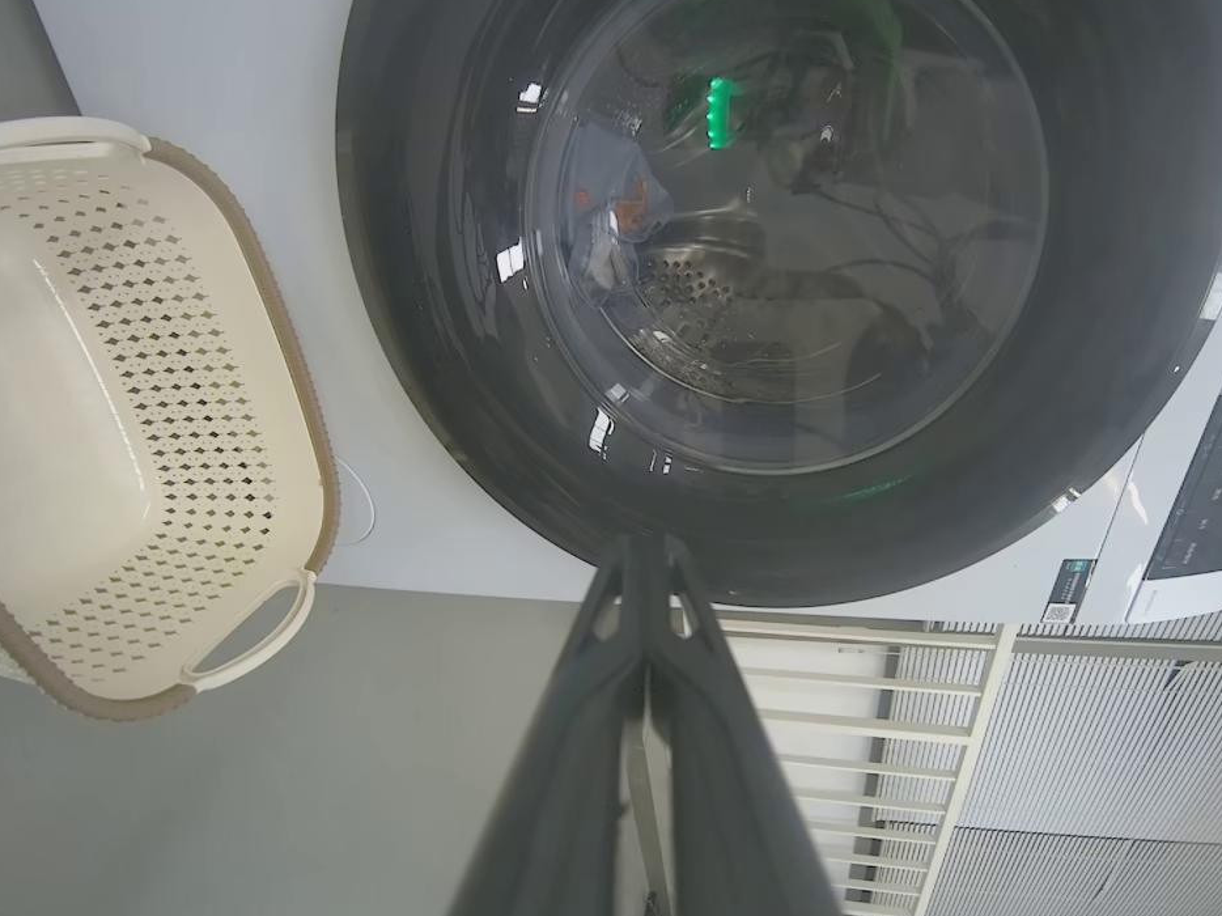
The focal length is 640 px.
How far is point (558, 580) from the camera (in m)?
0.517
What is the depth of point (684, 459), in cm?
42.2
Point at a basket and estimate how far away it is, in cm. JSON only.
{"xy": [258, 309], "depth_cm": 40.6}
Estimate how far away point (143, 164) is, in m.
0.325
